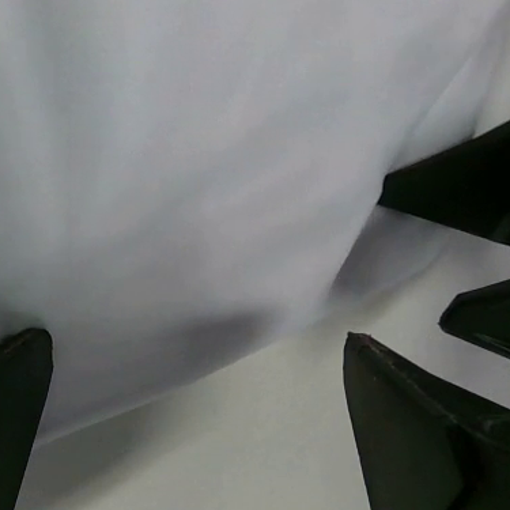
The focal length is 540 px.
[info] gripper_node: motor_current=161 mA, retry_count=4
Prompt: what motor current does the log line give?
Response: 161 mA

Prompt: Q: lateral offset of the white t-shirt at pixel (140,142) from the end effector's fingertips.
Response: It's 1.5 centimetres to the left.

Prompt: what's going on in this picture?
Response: a close-up of white or pale grey fabric over a light surface, with dark gripper fingers poking in from the left and right edges.

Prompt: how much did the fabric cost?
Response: can't tell from the photo

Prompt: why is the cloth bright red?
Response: it isn't red, the cloth is white or pale grey.

